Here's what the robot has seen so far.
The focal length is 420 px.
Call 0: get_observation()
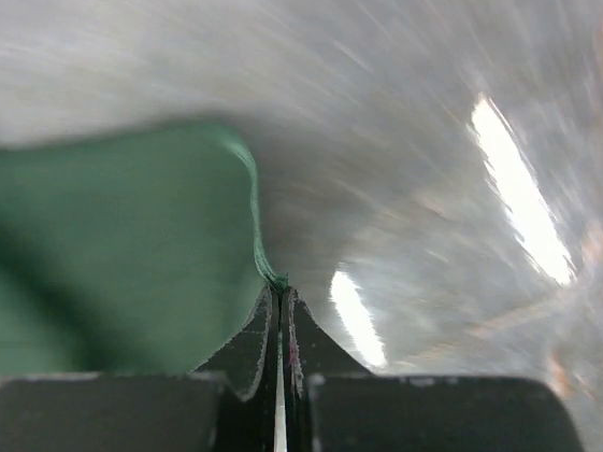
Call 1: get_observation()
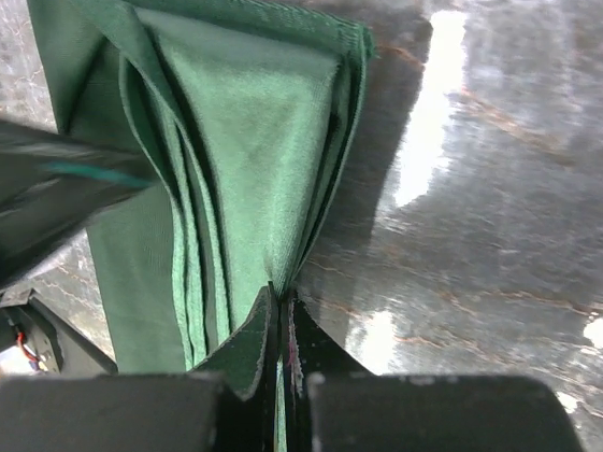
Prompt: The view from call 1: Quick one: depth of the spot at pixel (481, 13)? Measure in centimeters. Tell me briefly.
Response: 9.6 cm.

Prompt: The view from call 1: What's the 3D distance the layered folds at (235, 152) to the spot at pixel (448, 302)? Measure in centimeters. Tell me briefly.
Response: Close to 8.7 cm.

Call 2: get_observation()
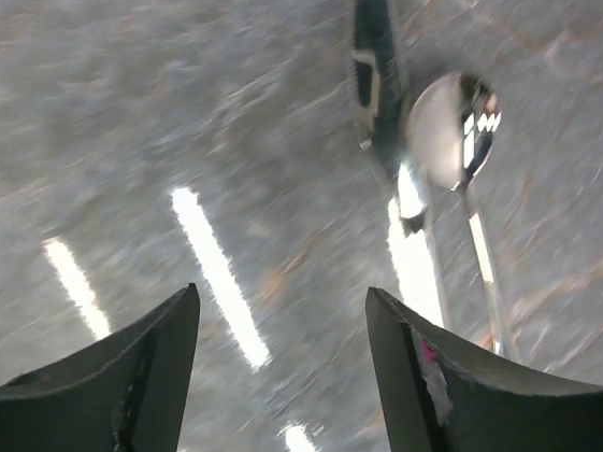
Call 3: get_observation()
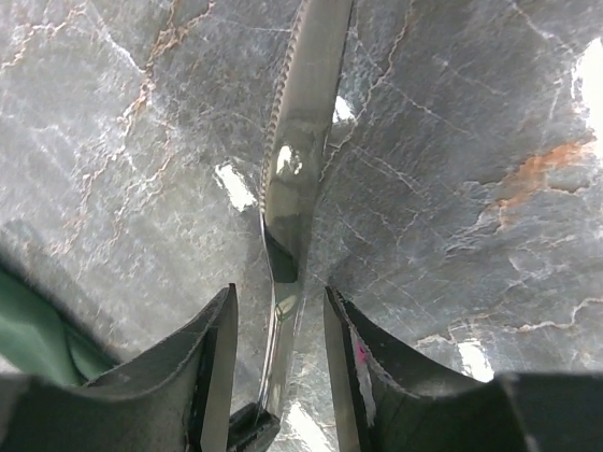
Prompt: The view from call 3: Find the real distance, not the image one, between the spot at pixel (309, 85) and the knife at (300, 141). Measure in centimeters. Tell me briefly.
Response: Approximately 1.6 cm.

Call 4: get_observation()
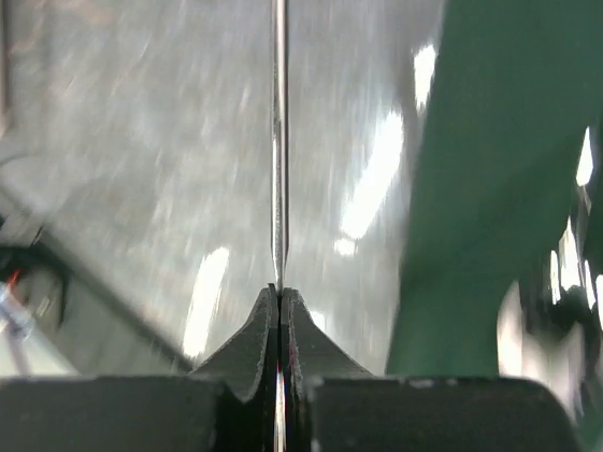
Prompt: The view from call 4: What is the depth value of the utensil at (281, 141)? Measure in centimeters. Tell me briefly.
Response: Somewhere near 20.0 cm.

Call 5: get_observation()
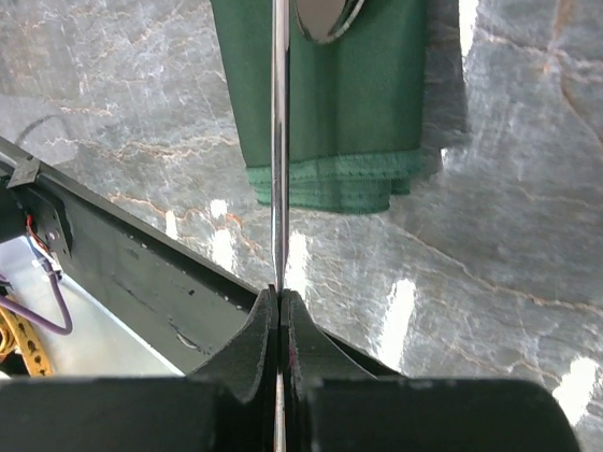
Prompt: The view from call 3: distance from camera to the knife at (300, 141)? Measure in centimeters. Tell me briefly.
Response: I'd say 12.5 cm.

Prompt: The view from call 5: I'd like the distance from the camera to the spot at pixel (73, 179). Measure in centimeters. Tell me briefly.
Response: I'd estimate 35.1 cm.

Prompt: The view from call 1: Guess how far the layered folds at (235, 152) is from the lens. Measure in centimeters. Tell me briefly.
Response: I'd estimate 15.0 cm.

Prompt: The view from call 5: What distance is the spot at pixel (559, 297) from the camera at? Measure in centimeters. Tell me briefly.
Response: It's roughly 13.6 cm from the lens.

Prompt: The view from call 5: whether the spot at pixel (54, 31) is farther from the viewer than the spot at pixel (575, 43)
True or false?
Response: true

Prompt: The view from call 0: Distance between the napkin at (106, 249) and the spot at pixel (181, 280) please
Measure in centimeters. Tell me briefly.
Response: It's about 5.4 cm.

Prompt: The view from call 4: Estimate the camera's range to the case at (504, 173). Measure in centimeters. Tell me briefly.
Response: It's about 14.0 cm away.

